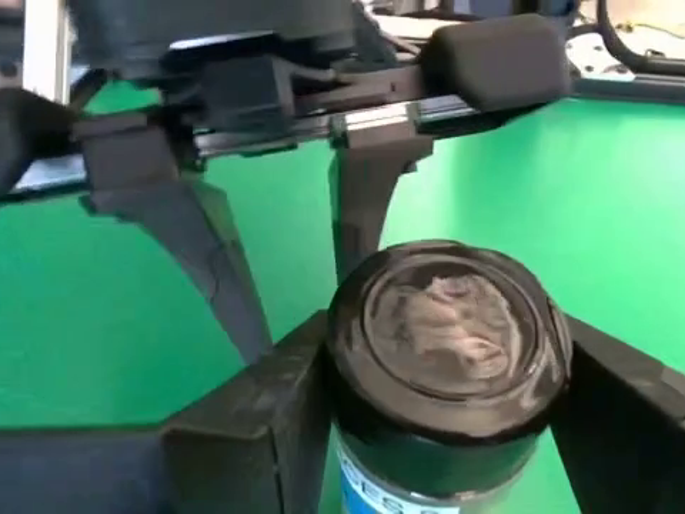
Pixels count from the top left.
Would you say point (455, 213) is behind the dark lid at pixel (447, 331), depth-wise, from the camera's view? Yes.
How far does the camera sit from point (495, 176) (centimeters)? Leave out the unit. 30.4
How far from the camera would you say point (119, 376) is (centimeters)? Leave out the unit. 19.4
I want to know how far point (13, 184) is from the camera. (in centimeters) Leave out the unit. 11.9
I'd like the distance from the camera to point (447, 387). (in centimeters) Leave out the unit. 7.5
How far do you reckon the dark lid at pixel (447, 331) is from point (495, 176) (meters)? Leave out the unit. 0.247
